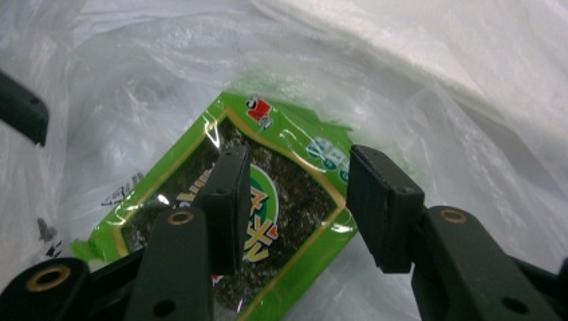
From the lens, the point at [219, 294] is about 5.2 in away.
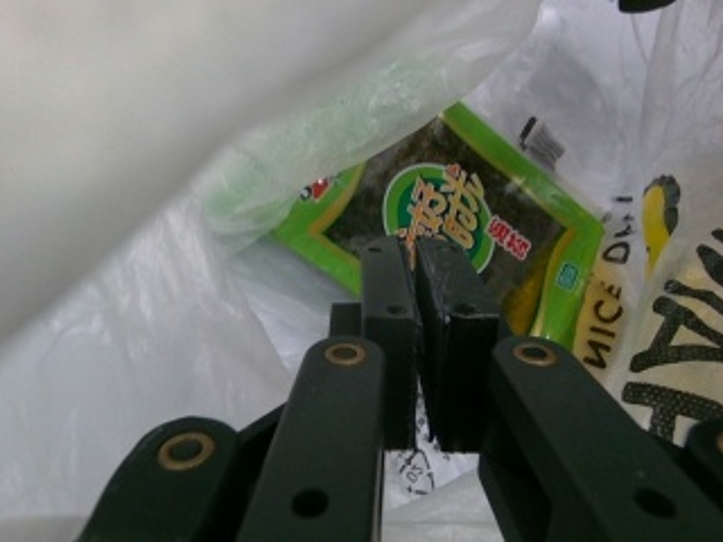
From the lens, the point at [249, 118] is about 7.9 in away.
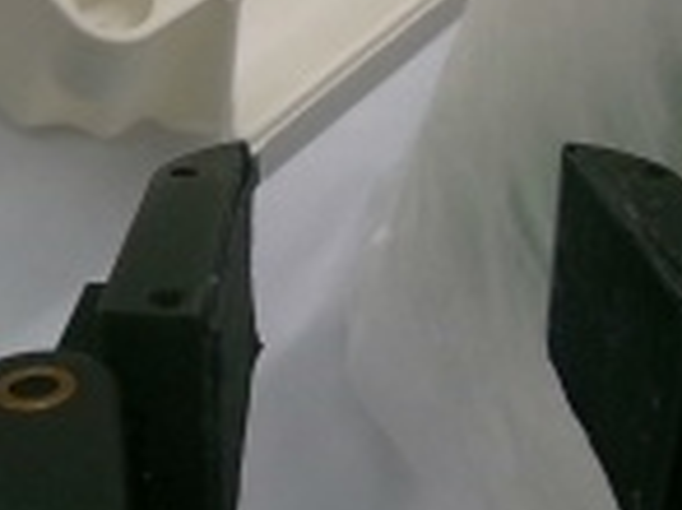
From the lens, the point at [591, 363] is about 3.9 in away.
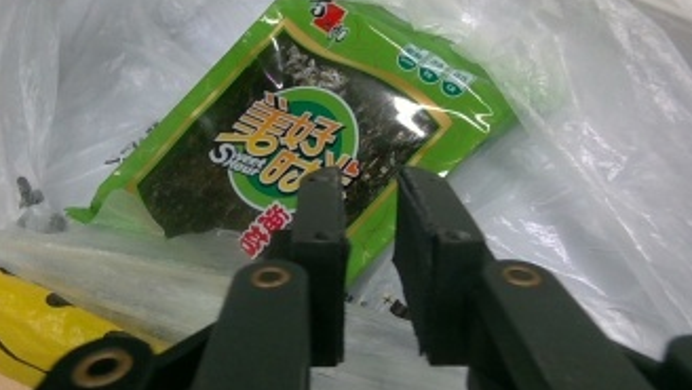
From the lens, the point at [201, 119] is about 7.2 in away.
